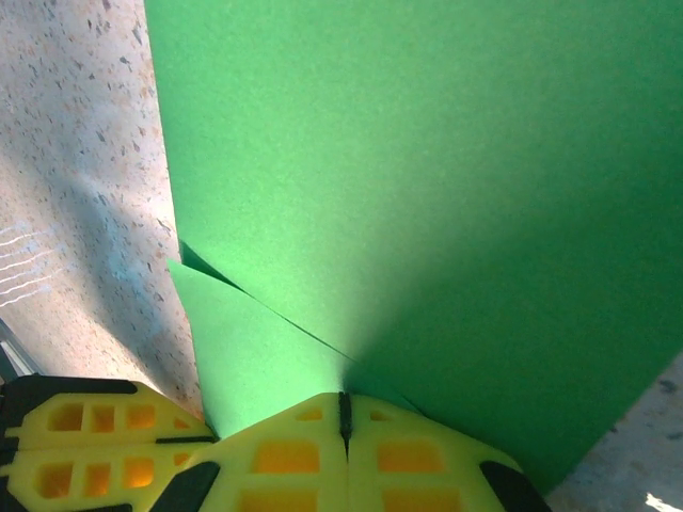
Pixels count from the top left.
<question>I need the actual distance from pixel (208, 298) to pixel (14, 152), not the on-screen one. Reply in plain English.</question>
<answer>About 14.4 centimetres, straight-line.</answer>
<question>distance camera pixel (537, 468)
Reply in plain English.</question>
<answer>Pixel (537, 468) sits about 6.7 centimetres away.</answer>
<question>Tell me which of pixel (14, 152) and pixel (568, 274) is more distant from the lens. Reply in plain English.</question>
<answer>Looks like pixel (14, 152).</answer>
